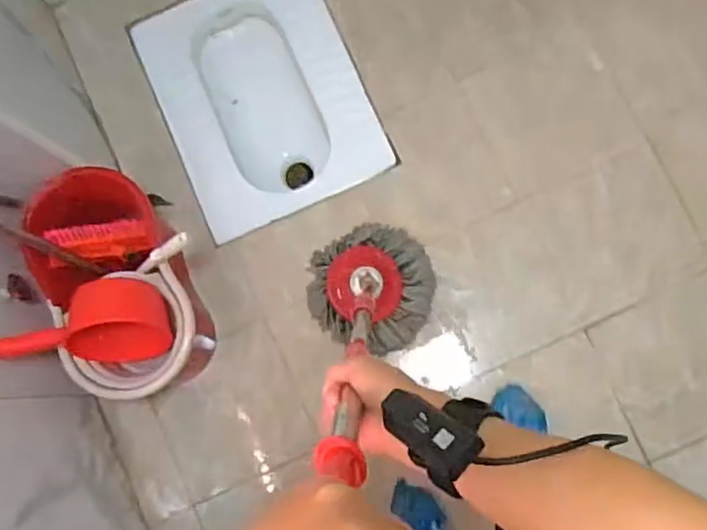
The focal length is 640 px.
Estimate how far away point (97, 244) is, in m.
1.165
